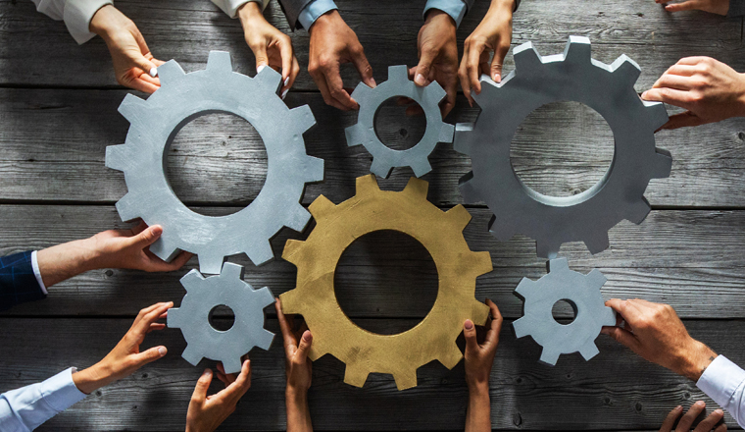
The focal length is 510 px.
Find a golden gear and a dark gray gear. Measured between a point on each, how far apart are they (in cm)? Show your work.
Golden gear: pixel (405, 222), depth ≈ 73.6 cm
Dark gray gear: pixel (534, 95), depth ≈ 68.4 cm
Difference across the image ≈ 23.9 cm
Depth difference = 73.6 − 68.4 = 5.2 cm
Total distance = √(difference across the image² + depth difference²) = √(23.9² + 5.2²) = 24.5 cm
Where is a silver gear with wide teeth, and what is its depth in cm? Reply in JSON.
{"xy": [161, 135], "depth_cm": 72.8}
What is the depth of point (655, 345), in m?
0.736
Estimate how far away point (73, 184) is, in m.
0.840
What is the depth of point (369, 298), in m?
0.835
